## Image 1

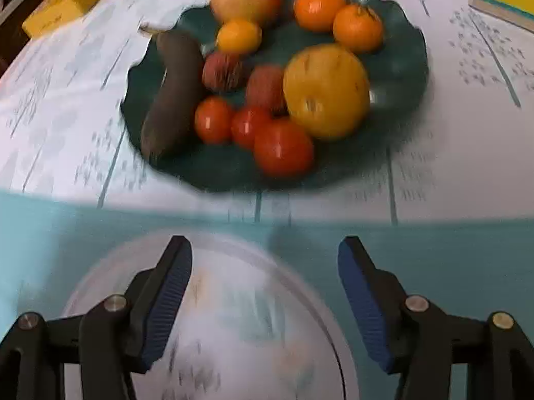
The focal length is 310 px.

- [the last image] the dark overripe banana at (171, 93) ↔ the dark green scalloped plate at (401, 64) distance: 165 mm.
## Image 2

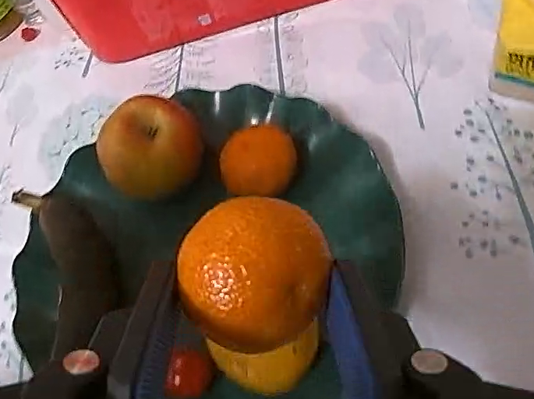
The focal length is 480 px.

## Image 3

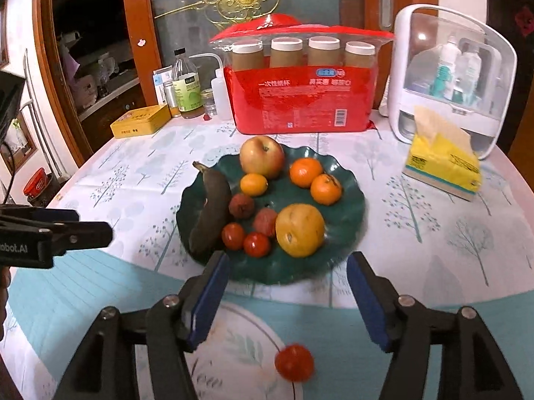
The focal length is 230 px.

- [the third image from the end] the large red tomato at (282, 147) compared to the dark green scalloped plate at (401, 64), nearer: The large red tomato.
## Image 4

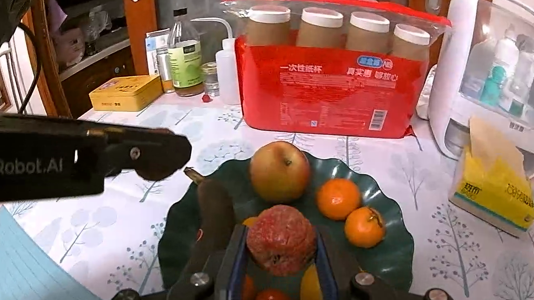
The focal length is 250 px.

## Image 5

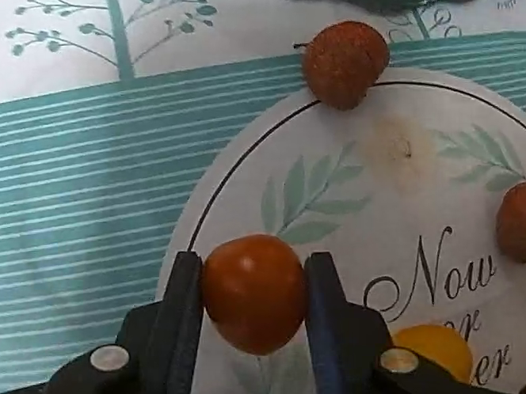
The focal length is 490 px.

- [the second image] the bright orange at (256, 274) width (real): 36 mm.
